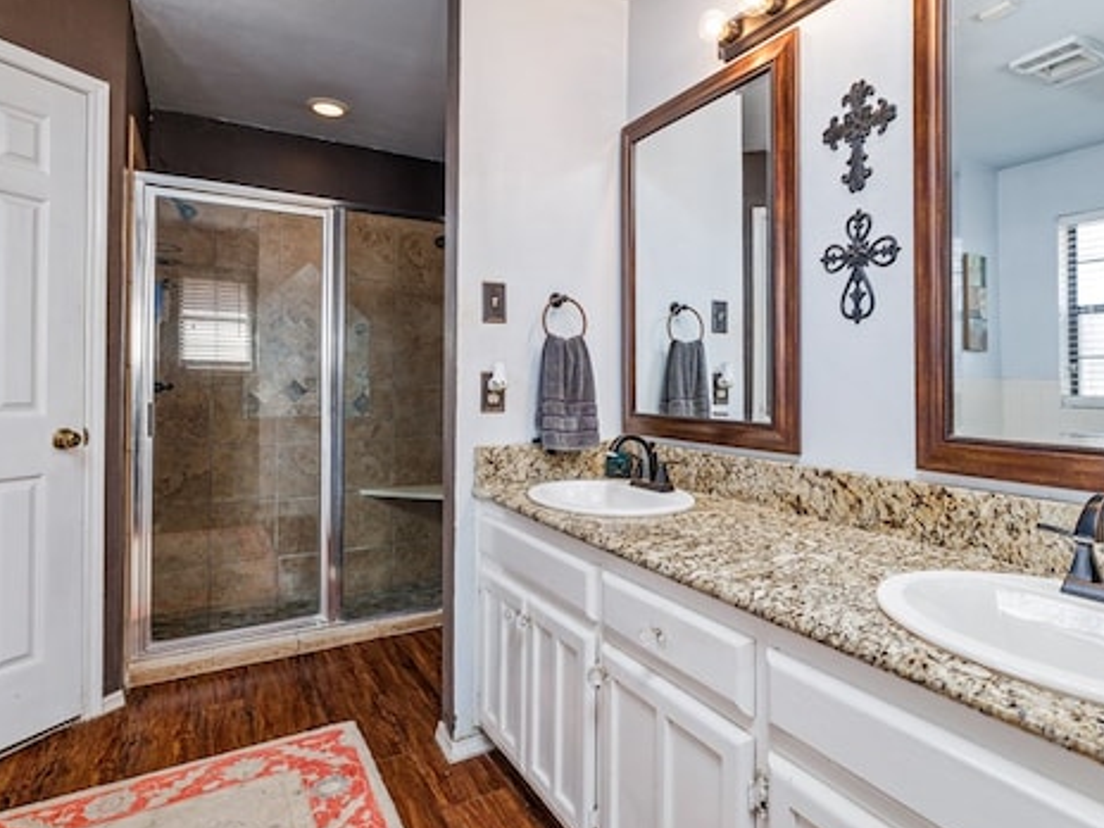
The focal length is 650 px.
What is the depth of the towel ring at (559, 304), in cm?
204.7
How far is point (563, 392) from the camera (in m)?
1.998
